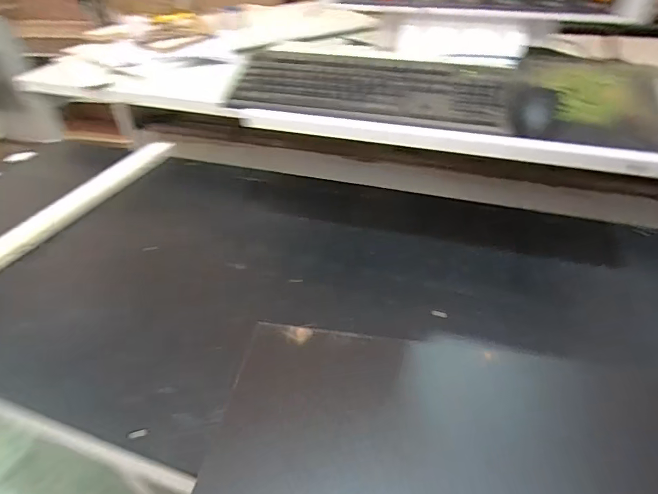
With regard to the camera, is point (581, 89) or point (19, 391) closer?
point (19, 391)

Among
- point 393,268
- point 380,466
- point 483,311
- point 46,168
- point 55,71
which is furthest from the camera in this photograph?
point 46,168

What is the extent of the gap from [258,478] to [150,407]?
0.162 meters

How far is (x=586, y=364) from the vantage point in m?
0.555

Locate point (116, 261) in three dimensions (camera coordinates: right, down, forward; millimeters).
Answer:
(-359, 24, 719)

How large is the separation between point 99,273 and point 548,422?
699 millimetres

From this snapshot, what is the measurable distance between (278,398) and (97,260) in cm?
42.0

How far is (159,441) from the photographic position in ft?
1.614

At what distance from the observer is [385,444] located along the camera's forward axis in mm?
524

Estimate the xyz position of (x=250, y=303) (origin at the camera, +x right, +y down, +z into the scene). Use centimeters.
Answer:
(-11.8, 8.5, 64.2)

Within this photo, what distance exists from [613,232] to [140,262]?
808mm

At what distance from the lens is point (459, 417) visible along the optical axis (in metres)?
0.540

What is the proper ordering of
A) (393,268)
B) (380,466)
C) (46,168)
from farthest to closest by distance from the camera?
(46,168) → (393,268) → (380,466)

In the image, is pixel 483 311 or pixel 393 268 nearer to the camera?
pixel 483 311

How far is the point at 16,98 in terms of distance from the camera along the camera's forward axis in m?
1.853

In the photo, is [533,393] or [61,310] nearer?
[533,393]

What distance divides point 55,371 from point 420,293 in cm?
53.1

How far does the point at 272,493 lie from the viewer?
0.458 metres

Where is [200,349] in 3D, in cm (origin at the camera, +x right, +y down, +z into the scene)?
(-17.3, 13.8, 57.3)

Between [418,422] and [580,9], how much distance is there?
65.3 centimetres

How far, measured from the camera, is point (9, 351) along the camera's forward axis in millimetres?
604

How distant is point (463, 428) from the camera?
0.536 meters

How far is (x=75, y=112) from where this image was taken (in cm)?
200.8
